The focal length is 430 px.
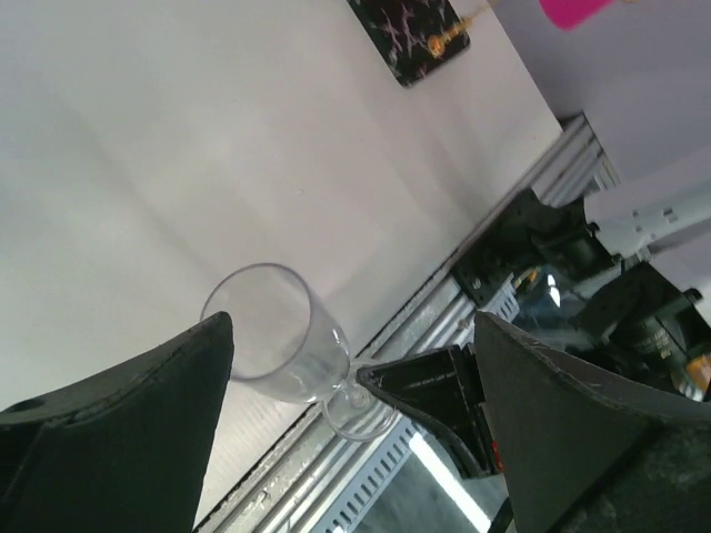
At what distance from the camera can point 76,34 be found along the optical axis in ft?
1.25

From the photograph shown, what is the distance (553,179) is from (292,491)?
57.6 centimetres

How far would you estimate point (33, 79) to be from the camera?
362 mm

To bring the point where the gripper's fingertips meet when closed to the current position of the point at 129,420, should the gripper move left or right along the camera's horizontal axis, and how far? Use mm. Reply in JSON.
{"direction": "left", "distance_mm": 40}

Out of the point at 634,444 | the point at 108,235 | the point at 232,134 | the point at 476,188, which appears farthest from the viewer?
the point at 476,188

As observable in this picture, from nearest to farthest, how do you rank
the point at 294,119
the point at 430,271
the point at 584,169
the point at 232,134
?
the point at 232,134, the point at 294,119, the point at 430,271, the point at 584,169

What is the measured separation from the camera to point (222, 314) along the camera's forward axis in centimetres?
14.1

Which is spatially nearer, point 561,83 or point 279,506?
point 279,506

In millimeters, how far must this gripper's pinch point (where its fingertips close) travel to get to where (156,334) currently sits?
299

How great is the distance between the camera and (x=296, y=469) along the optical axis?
1.417 ft

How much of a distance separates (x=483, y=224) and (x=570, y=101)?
32.5 cm

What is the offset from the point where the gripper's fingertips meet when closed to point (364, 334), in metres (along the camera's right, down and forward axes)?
(0.009, 0.057, 0.337)

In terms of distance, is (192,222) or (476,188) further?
(476,188)

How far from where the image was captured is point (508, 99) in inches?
25.61

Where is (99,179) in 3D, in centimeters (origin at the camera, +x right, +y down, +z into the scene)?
(-22.8, -7.8, 37.7)

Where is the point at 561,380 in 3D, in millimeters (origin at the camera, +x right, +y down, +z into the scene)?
(40, 23, 86)

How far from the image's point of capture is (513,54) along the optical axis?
0.67 m

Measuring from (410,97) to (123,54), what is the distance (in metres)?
0.33

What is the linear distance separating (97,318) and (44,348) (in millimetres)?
43

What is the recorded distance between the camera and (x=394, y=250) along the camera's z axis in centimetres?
51.9

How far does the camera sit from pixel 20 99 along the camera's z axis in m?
0.36

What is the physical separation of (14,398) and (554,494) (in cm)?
39.7

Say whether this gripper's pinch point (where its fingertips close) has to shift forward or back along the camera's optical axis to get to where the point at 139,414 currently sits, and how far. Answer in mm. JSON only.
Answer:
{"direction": "back", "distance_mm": 67}

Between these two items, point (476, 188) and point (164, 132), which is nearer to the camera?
point (164, 132)

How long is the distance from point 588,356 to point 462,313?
0.20 meters

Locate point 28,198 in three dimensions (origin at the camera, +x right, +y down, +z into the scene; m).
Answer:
(-0.271, -0.057, 0.351)

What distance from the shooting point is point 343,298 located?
1.573ft
